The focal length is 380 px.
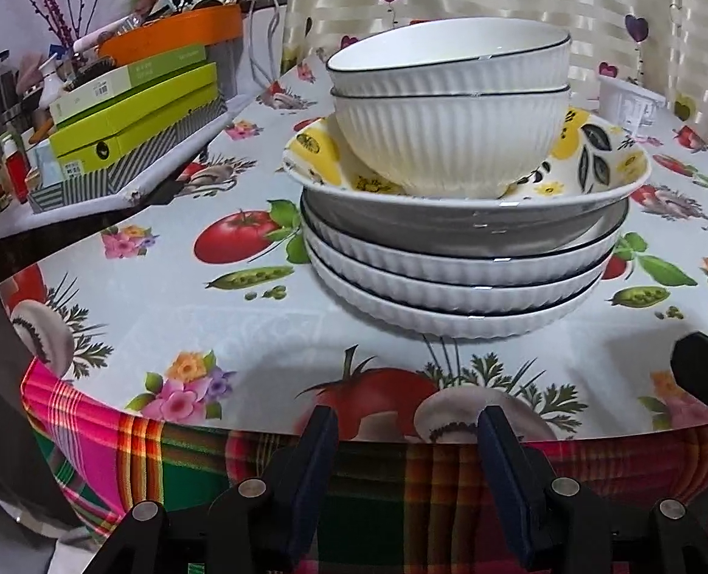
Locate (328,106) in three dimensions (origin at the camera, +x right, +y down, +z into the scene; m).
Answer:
(-0.045, -0.277, 0.528)

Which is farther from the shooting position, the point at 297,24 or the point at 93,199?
the point at 297,24

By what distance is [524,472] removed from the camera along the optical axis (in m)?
0.077

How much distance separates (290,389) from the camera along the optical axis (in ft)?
0.533

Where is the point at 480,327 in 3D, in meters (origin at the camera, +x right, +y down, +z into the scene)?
(0.052, 0.016, 0.147)

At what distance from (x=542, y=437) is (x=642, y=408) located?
0.058m

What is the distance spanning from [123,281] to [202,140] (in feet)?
1.188

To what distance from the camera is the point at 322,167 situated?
0.189 m

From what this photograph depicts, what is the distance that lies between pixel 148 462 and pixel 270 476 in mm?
112

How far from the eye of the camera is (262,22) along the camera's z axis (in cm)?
64.3

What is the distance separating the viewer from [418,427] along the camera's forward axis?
138mm

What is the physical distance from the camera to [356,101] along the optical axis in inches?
5.51

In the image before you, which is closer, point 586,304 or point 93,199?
point 586,304

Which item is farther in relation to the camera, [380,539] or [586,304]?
[586,304]

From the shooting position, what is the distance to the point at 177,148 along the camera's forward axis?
48.4 centimetres

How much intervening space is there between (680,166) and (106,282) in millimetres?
689

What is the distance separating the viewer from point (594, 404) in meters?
0.135

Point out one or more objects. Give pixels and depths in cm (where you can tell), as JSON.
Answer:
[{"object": "orange box", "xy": [176, 32]}, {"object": "plaid cloth", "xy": [407, 520], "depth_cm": 12.0}, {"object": "table", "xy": [261, 338], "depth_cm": 18.8}, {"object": "yellow-flowered dish", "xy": [596, 155], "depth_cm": 16.3}]
